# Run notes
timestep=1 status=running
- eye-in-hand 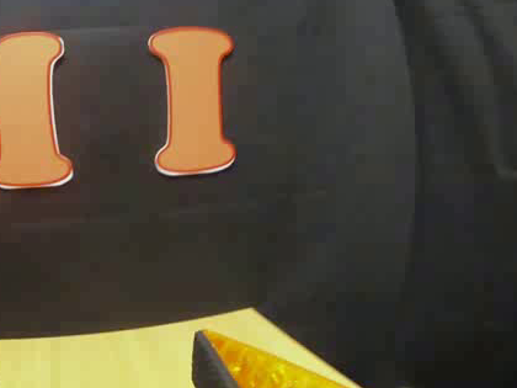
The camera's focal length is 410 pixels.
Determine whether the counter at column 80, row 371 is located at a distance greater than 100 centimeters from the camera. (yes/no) no
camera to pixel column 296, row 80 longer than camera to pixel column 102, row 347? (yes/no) yes
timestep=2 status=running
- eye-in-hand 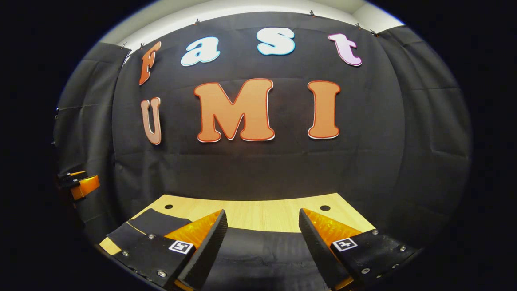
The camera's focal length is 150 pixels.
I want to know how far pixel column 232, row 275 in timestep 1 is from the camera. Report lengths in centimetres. 90.8 centimeters
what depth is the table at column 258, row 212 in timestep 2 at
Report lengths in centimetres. 62.8 centimeters
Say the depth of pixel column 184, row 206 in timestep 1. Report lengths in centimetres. 79.9 centimeters
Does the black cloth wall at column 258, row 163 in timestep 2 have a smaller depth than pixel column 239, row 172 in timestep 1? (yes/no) yes
